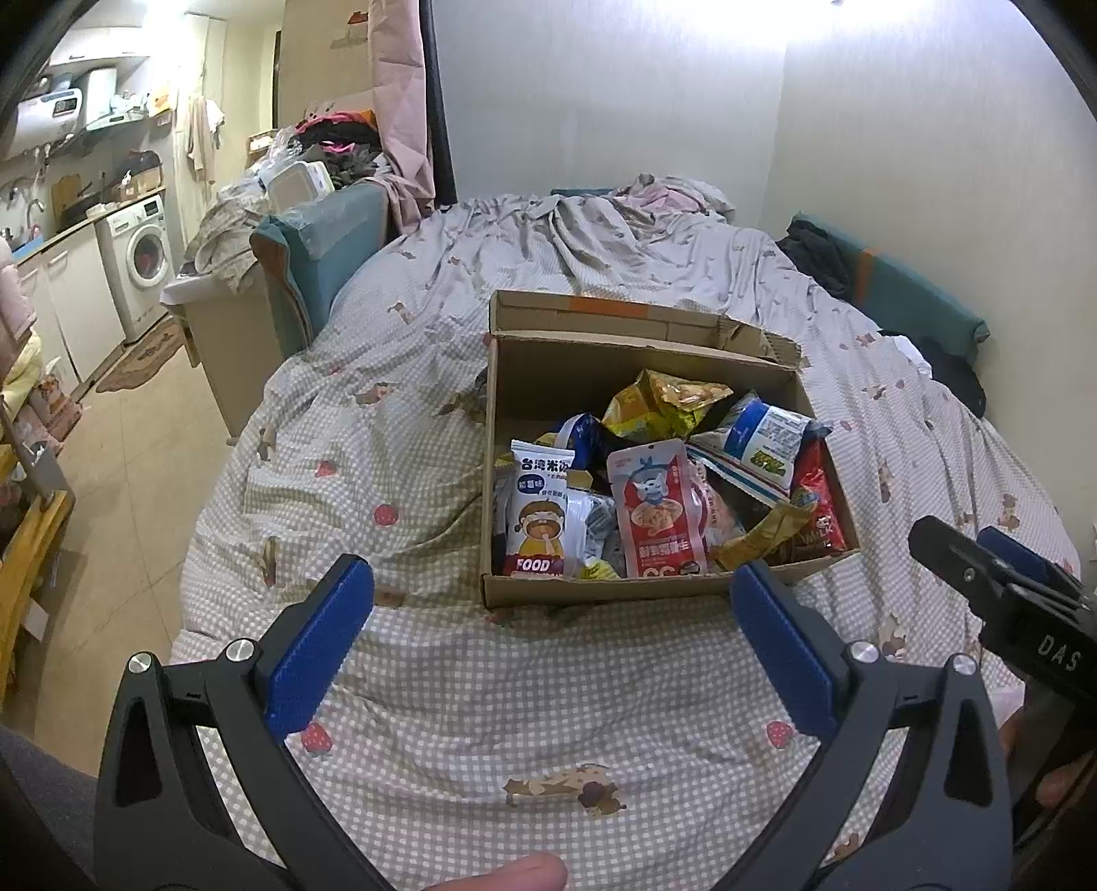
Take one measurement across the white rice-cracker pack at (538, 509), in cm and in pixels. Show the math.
Actual size ≈ 3.7 cm
Edges: (509, 508), (566, 511)
Size in pixels = √((566 - 509)² + (511 - 508)²) = 57 px
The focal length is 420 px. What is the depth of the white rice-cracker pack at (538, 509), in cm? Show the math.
Distance from the camera = focal length · actual size / size in pixels = 420 · 3.7 / 57 = 27.3 cm
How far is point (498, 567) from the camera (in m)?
0.269
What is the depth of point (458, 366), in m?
0.503
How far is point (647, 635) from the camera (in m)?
0.268
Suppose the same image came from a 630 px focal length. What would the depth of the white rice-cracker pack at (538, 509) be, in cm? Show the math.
Distance from the camera = focal length · actual size / size in pixels = 630 · 3.7 / 57 = 40.9 cm
